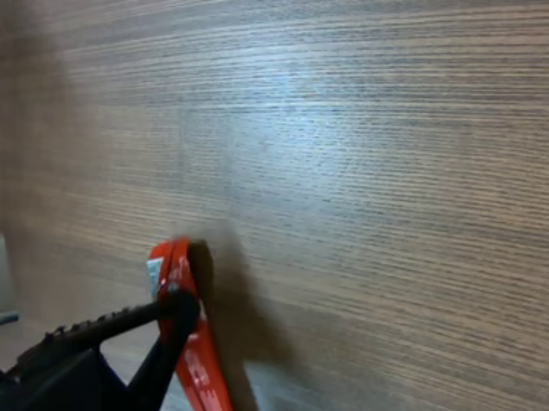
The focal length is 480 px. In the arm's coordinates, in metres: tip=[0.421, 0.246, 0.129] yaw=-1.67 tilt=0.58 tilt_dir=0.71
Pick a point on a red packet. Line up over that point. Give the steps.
Red packet: pixel (168, 263)
Going straight down, the gripper lands at: (459, 269)
Gap right in the picture ≈ -0.165 m
Gap up in the picture ≈ -0.007 m
Picture right, in the arm's axes = (cos(yaw), sin(yaw)) = (cos(-1.67), sin(-1.67)) = (-0.099, -0.995)
Picture up, in the arm's axes = (-sin(yaw), cos(yaw)) = (0.995, -0.099)
Move = gap right × picture right + gap up × picture up = -0.165 × (-0.099, -0.995) + (-0.007) × (0.995, -0.099) = (0.009, 0.165) m
Target = tip + move = (0.421, 0.246) + (0.009, 0.165) = (0.430, 0.411) m
Length of the move = √(0.009² + 0.165²) = 0.165 m
Lined up before the move (within 0.02 m)? 0.165 ≥ 0.02, so no
